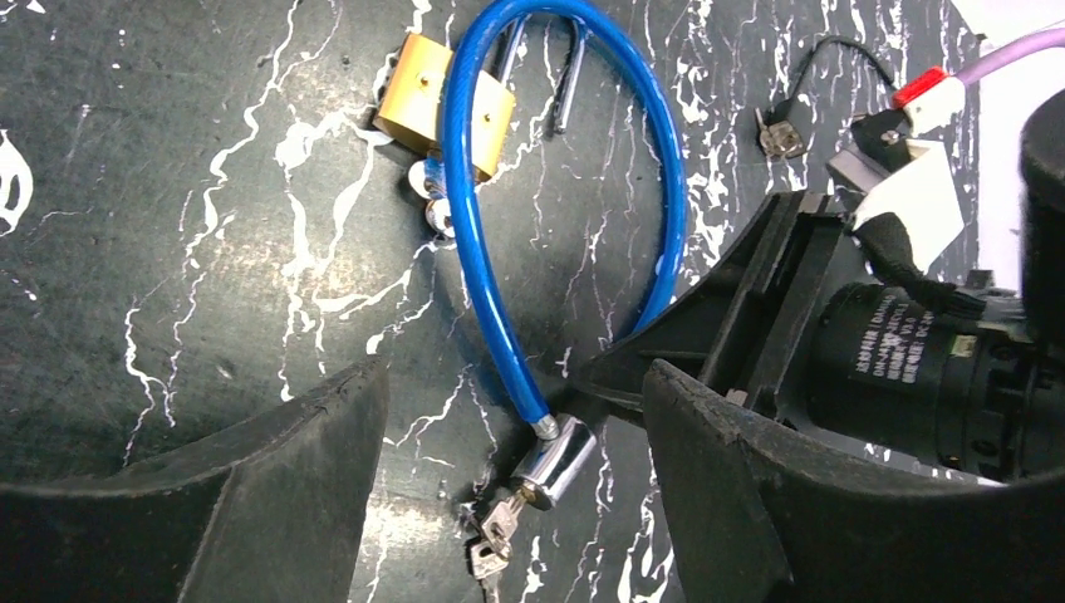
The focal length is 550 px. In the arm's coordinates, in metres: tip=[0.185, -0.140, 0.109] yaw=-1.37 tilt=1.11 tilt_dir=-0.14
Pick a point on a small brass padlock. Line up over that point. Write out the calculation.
Small brass padlock: at (408, 113)
Going straight down, the gripper lands at: (385, 372)
Error right in the image ≈ -0.001 m
Error up in the image ≈ 0.107 m
Image right, in the arm's axes = (cos(yaw), sin(yaw)) = (cos(-1.37), sin(-1.37)) = (0.199, -0.980)
Image up, in the arm's axes = (-sin(yaw), cos(yaw)) = (0.980, 0.199)
Move = error right × image right + error up × image up = -0.001 × (0.199, -0.980) + 0.107 × (0.980, 0.199) = (0.105, 0.022) m
Goal = tip + move = (0.185, -0.140) + (0.105, 0.022) = (0.290, -0.118) m
Length of the move = √(0.105² + 0.022²) = 0.107 m
Lined up already (within 0.02 m)? 0.107 ≥ 0.02, so no
